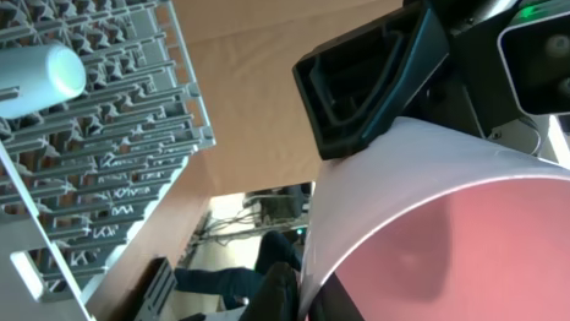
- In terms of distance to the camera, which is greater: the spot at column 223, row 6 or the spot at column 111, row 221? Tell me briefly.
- Farther: the spot at column 223, row 6
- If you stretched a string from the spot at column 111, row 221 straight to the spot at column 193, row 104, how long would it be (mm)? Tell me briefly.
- Estimated: 368 millimeters.
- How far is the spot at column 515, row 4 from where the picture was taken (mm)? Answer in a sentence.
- It's 211 millimeters away.
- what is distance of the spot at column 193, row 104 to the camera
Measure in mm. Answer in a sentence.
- It's roughly 860 millimeters from the lens.
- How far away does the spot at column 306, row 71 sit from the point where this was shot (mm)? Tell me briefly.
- Depth: 161 millimeters.
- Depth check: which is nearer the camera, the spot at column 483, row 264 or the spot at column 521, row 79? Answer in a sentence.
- That's the spot at column 483, row 264.
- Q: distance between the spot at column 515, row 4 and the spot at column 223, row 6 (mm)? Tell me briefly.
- Looks like 750 millimeters.
